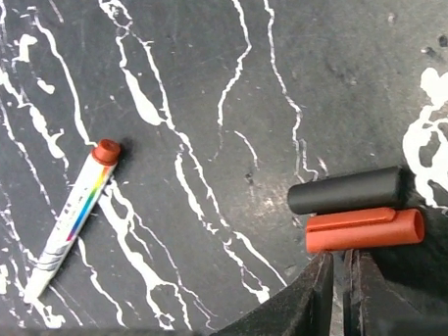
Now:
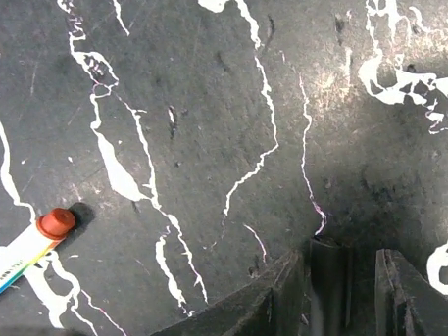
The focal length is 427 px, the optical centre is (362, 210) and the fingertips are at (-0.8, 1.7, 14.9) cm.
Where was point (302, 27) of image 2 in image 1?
out of view
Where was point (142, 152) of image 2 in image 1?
[155, 79]
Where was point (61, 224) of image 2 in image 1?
[108, 151]
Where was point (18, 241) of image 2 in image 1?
[84, 170]
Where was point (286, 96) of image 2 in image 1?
out of view
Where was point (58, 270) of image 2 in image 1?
[118, 197]
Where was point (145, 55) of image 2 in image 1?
out of view
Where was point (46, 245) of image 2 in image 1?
[101, 170]
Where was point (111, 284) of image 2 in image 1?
[151, 205]
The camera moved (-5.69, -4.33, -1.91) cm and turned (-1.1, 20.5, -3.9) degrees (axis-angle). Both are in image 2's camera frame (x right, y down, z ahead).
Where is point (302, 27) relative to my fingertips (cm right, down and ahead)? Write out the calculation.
In image 1: out of view, so can't triangulate
Depth ≈ 13.6 cm
Right of the camera = (x − centre x) × depth / focal length = (302 − 362) × 13.6 / 427 = -1.9 cm
Down from the camera = (y − centre y) × depth / focal length = (27 − 210) × 13.6 / 427 = -5.8 cm
Offset = (right, down, depth) − fingertips = (-1.9, -5.8, 13.6) − (-0.8, 1.7, 14.9) = (-1.1, -7.5, -1.3) cm
Between the fingers? no
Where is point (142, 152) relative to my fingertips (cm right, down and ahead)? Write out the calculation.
In image 1: (155, 79)
Lens distortion: small
Without the rotation = (155, 79) rotated by (1.1, -20.5, 3.9) degrees = (-74, 5)
Disparity in x = -74 − 142 = -216 px
Pixels from centre = -74 − 362 = -436 px
Depth = (focal length × move right − pixels from centre × move ahead) / disparity = (427 × (-5.69) − (-436) × (-1.91)) / (-216) = (-2429.63 − 832.76) / (-216) = -3262.39 / (-216) = 15.1 cm
Right of the camera = (x − centre x) × depth / focal length = (142 − 362) × 15.1 / 427 = -7.8 cm
Down from the camera = (y − centre y) × depth / focal length = (152 − 210) × 15.1 / 427 = -2.1 cm
Offset = (right, down, depth) − fingertips = (-7.8, -2.1, 15.1) − (-0.8, 1.7, 14.9) = (-7.0, -3.8, 0.2) cm
Between the fingers? no
